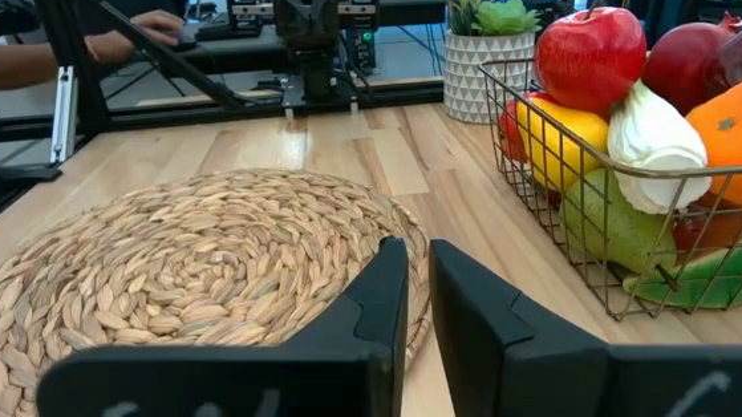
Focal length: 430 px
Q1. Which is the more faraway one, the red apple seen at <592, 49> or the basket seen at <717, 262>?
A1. red apple

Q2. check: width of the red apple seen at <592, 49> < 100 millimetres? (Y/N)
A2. Y

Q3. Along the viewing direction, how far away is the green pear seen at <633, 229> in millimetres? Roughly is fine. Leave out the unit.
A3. 285

